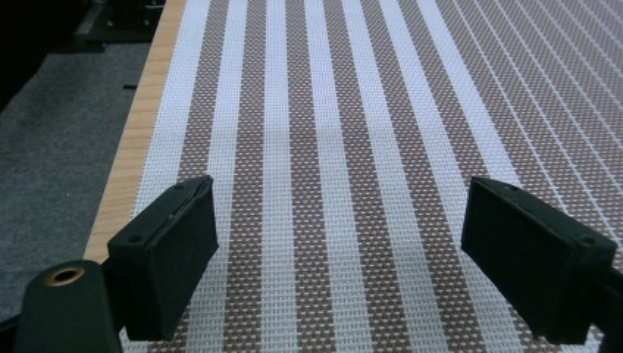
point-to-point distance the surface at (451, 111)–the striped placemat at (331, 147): 6.0 centimeters
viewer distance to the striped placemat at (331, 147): 13.4 centimeters
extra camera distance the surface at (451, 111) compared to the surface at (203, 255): 6.1 centimeters
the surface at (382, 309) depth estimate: 10.1 centimeters
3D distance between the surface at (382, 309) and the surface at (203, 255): 5.8 centimeters
